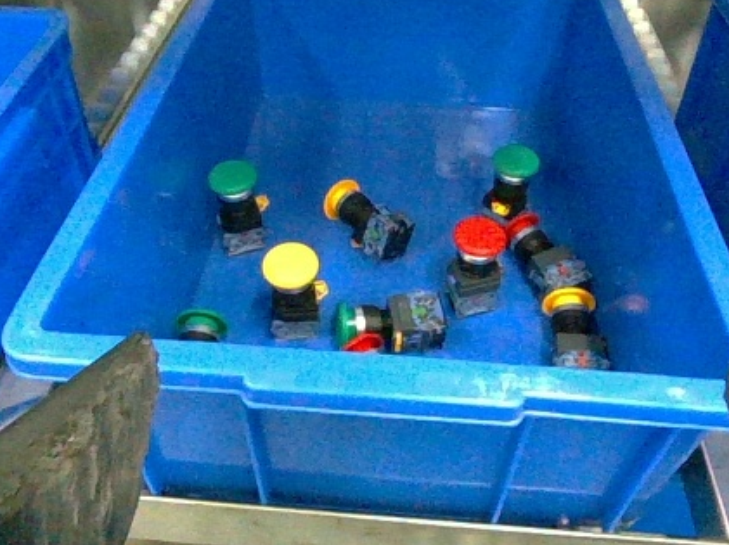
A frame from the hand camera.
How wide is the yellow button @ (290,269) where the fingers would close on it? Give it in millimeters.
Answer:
The estimated width of the yellow button @ (290,269) is 39 mm.
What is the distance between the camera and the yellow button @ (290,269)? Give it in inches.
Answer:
The estimated depth of the yellow button @ (290,269) from the camera is 19.0 in.
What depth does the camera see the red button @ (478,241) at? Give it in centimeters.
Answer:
The z-distance from the camera to the red button @ (478,241) is 50.5 cm.
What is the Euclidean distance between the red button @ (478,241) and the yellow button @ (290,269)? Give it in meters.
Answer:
The red button @ (478,241) and the yellow button @ (290,269) are 0.138 m apart.
